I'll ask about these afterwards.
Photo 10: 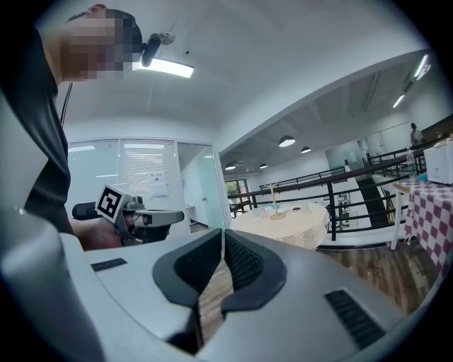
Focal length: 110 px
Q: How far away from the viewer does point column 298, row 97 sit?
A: 3.8 ft from the camera.
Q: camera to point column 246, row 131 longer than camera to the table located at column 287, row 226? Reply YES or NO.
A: YES
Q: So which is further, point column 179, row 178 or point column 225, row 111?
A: Point column 225, row 111 is deeper.
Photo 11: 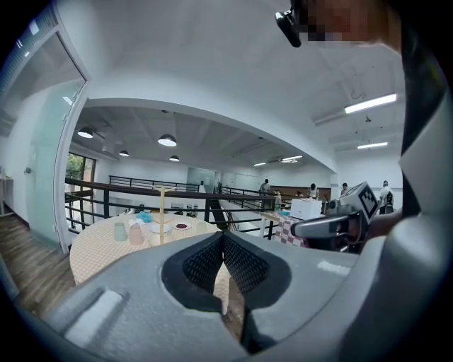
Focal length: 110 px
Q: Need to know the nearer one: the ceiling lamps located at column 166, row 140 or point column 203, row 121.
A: It looks like the ceiling lamps located at column 166, row 140 is nearer.
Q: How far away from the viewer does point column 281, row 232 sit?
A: 3.9 ft or so.
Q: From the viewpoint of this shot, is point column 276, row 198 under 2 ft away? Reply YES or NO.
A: NO
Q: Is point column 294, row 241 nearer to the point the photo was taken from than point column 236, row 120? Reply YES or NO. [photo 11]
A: YES
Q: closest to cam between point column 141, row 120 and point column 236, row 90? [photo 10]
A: Point column 141, row 120 is closer to the camera.
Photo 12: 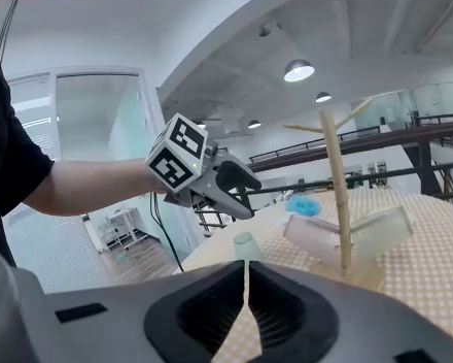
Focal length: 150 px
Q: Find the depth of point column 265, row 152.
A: About 23.4 ft from the camera.
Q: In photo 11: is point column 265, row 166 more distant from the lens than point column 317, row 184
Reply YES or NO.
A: YES
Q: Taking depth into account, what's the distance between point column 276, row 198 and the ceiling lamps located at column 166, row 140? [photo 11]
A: Somewhere around 9.8 ft.
